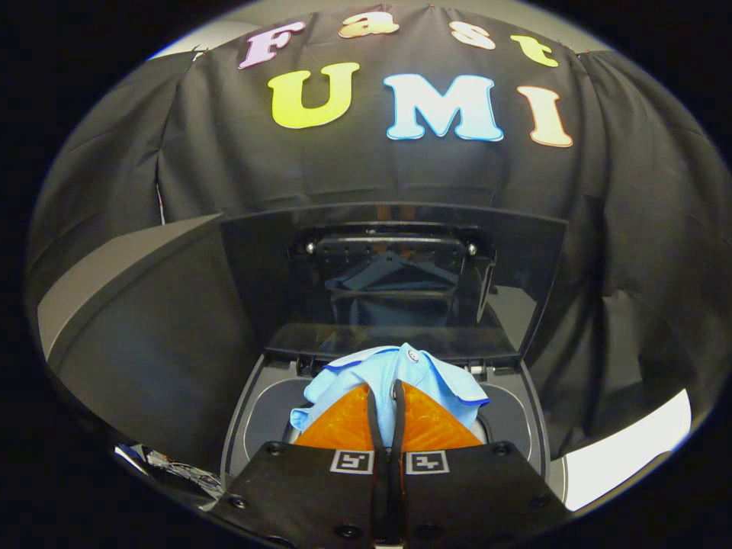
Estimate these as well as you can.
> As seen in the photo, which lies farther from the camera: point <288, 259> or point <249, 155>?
Point <249, 155>
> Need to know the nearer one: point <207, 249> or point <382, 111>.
Point <207, 249>
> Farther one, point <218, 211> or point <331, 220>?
Point <218, 211>
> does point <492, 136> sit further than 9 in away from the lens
Yep
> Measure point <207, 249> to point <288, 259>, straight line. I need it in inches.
4.9 in
